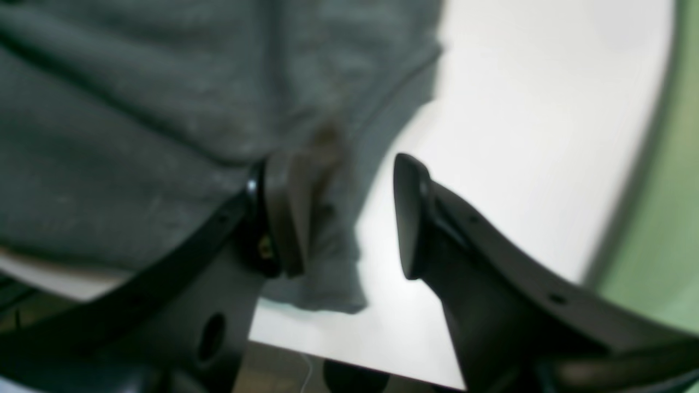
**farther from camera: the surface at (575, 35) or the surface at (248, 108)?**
surface at (575, 35)

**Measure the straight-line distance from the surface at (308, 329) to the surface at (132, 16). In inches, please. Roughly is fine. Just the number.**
6

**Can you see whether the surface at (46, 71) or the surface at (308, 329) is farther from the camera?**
surface at (308, 329)

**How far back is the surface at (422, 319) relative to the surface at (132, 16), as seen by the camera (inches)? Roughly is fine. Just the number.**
2

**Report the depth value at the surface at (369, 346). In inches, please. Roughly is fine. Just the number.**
6

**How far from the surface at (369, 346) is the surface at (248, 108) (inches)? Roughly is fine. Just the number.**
5

